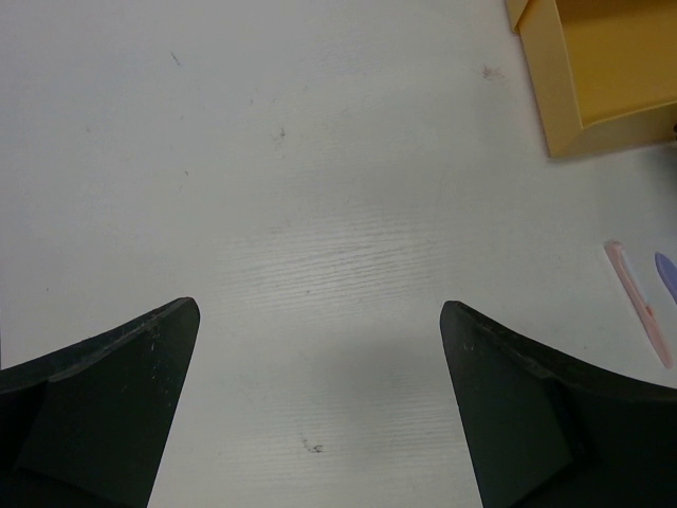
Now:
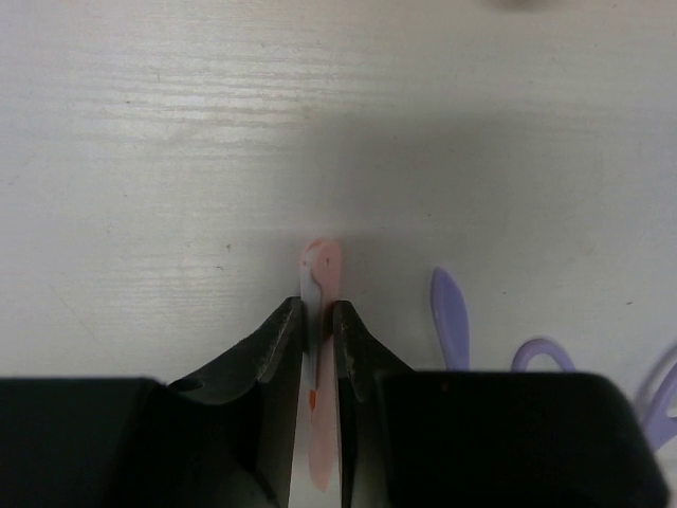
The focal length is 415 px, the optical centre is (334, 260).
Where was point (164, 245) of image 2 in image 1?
[533, 260]
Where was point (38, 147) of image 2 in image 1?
[481, 228]
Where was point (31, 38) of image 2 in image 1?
[479, 191]
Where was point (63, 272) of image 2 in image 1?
[492, 277]
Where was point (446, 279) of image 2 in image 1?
[663, 259]
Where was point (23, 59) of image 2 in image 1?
[476, 198]
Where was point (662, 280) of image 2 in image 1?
out of view
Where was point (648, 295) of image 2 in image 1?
out of view
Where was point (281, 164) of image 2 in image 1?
[578, 221]
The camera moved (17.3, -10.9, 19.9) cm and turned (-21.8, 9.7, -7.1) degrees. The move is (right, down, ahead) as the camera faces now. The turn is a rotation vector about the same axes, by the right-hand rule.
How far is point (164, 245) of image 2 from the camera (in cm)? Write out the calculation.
Same point in image 1: (533, 260)
Lens distortion: small
Without the rotation = (533, 260) rotated by (21.8, -9.7, 7.1) degrees = (470, 121)
Parallax in x = 470 - 164 = 306 px
Pixels from centre = 470 - 334 = 136 px
Depth = (focal length * move right - pixels from centre * move ahead) / parallax = (415 * 17.3 - 136 * 19.9) / 306 = (7179.5 - 2706.4) / 306 = 4473.1 / 306 = 14.6 cm
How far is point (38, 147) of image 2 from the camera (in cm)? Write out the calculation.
Same point in image 1: (481, 228)
Lens distortion: small
Without the rotation = (481, 228) rotated by (21.8, -9.7, 7.1) degrees = (429, 78)
Parallax in x = 429 - 38 = 391 px
Pixels from centre = 429 - 334 = 95 px
Depth = (focal length * move right - pixels from centre * move ahead) / parallax = (415 * 17.3 - 95 * 19.9) / 391 = (7179.5 - 1890.5) / 391 = 5289 / 391 = 13.5 cm
